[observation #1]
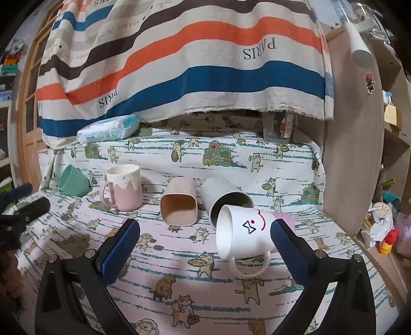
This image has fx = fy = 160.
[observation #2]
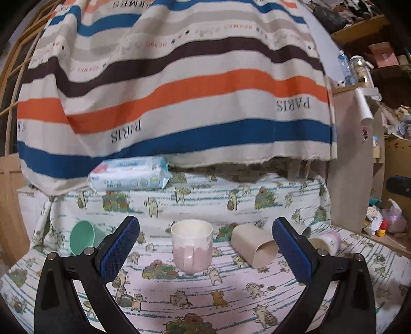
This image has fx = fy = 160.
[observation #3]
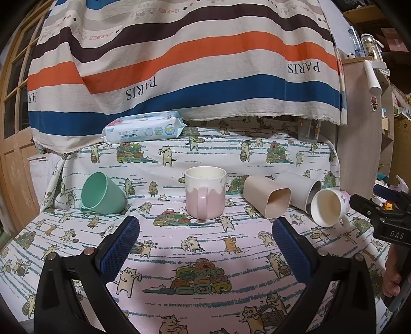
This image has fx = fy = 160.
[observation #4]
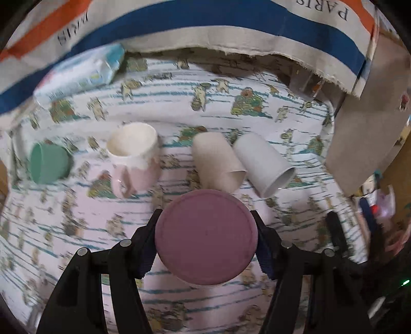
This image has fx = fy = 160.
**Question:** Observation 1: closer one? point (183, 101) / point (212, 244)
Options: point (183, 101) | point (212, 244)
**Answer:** point (212, 244)

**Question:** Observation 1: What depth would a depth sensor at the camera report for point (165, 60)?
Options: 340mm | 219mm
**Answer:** 340mm

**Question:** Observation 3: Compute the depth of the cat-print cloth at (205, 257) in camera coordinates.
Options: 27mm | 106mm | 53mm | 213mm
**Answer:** 213mm

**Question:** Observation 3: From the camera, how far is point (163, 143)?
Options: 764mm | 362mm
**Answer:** 362mm

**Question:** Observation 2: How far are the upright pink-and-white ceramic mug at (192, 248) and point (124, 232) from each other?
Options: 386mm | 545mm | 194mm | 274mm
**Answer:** 194mm

